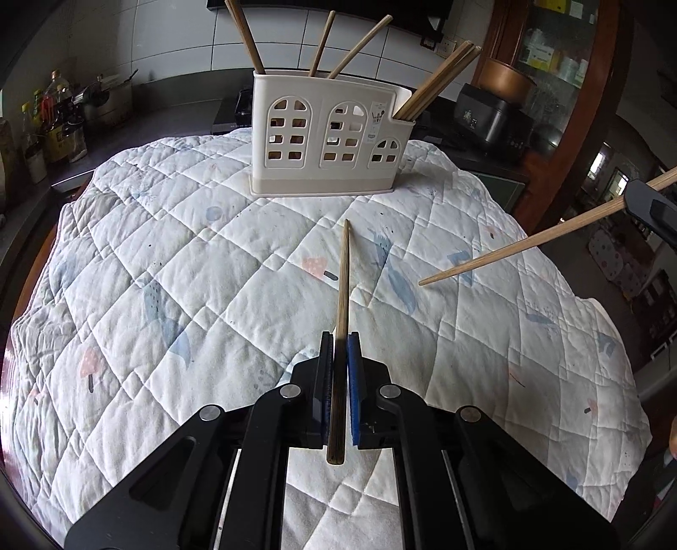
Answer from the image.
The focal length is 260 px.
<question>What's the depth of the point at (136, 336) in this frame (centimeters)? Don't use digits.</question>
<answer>fifteen centimetres</answer>
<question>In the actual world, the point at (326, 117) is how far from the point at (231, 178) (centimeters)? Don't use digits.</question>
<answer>fifteen centimetres</answer>
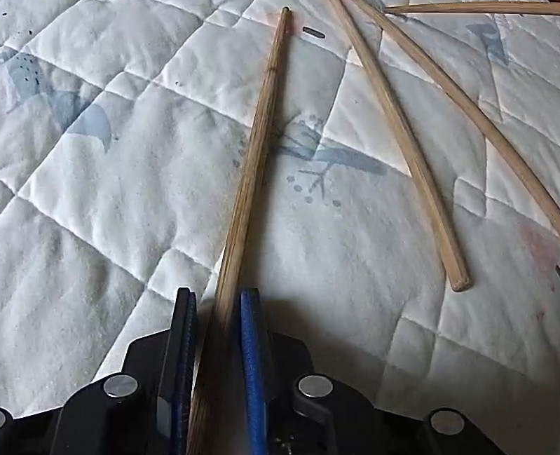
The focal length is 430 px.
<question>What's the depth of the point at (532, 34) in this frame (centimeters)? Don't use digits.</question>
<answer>thirty-one centimetres</answer>
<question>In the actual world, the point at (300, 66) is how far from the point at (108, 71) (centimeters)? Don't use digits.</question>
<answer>nine centimetres</answer>
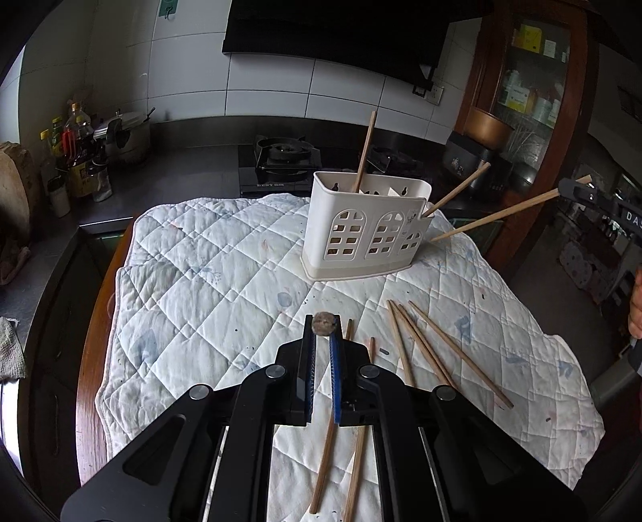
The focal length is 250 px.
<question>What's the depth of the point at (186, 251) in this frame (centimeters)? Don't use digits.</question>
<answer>thirty-five centimetres</answer>
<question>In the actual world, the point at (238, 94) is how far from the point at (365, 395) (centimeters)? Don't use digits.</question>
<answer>one hundred three centimetres</answer>
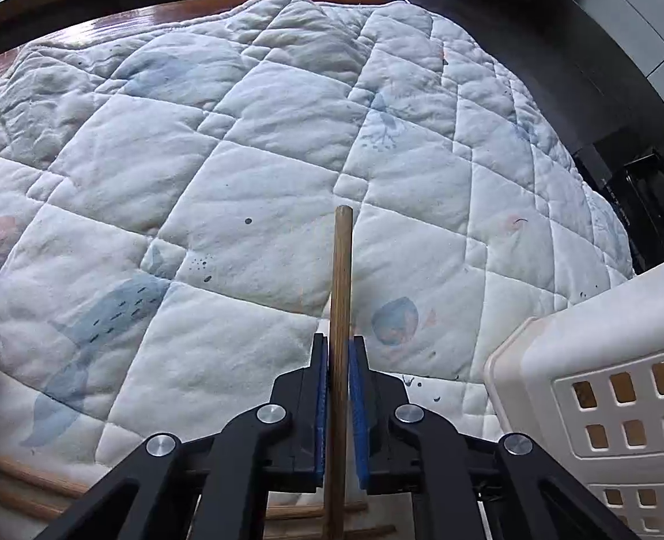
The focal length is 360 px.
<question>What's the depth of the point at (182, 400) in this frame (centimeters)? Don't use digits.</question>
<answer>twelve centimetres</answer>
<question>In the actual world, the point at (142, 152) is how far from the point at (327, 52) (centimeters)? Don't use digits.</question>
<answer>fourteen centimetres</answer>
